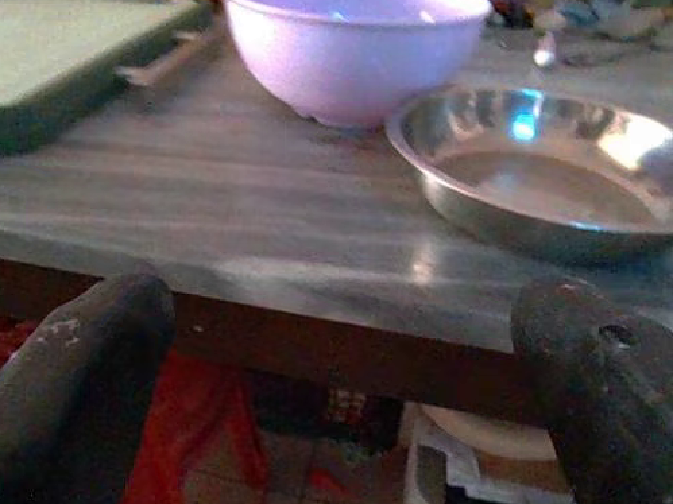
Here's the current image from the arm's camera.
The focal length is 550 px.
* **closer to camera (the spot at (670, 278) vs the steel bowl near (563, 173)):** the spot at (670, 278)
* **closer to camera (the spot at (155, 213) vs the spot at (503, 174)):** the spot at (155, 213)
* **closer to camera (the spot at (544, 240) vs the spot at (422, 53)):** the spot at (544, 240)
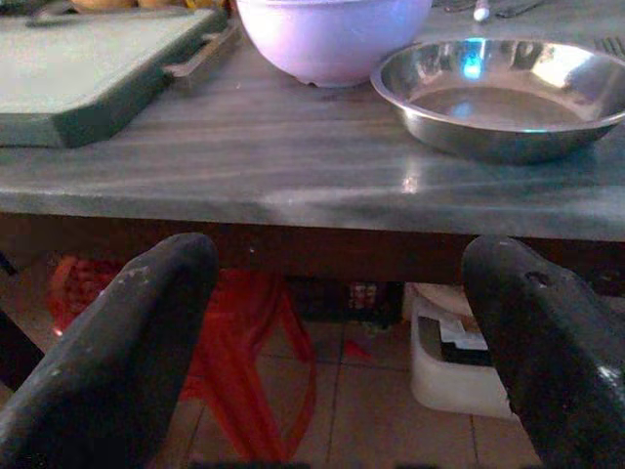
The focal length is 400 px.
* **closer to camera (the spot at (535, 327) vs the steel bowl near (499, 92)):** the spot at (535, 327)
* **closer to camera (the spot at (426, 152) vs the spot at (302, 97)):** the spot at (426, 152)
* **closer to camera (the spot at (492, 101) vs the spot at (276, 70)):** the spot at (492, 101)
